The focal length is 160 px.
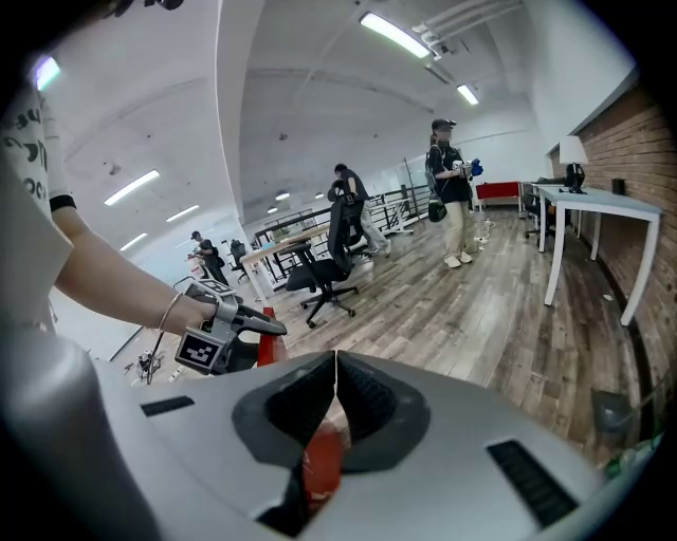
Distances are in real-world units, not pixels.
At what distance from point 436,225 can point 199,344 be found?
428.1cm

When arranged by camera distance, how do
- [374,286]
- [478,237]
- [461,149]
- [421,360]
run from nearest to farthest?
[421,360] → [374,286] → [478,237] → [461,149]

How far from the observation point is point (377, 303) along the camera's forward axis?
146.6 centimetres

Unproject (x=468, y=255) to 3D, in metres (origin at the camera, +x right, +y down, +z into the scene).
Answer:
(1.529, -0.221, 1.556)

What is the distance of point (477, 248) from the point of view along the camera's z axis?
1.74 metres

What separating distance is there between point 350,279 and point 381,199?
8.457ft

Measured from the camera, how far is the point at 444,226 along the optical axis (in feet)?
10.15

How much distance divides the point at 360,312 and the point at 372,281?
0.57 metres

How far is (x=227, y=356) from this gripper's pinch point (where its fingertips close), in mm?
208

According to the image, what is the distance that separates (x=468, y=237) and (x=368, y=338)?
245.0cm

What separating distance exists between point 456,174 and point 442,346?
1.54 metres

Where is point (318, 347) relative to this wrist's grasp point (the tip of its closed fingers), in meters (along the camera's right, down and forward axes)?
(-0.134, 0.517, 1.073)

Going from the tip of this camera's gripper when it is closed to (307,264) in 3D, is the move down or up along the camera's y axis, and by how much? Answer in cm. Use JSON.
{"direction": "up", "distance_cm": 12.3}

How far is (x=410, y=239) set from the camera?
9.691 feet

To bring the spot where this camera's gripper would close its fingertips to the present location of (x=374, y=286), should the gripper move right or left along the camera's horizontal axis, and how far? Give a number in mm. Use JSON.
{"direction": "right", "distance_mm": 432}

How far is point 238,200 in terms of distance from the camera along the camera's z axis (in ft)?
12.07

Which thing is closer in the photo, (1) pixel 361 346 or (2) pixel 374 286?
(1) pixel 361 346

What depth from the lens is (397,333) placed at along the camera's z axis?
1061 millimetres

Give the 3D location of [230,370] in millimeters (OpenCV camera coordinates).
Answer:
(-166, 150, 199)

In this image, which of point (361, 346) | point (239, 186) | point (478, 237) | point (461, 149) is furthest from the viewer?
point (461, 149)

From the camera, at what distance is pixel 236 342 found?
0.24 m

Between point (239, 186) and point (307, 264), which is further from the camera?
point (239, 186)

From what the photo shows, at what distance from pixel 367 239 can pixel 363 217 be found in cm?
41.2

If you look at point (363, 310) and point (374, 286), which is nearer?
point (363, 310)

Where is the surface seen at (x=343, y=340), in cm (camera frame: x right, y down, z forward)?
(4.8, 51.0, 116.8)

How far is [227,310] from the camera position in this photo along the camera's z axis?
216 millimetres

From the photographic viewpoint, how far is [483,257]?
1509 millimetres
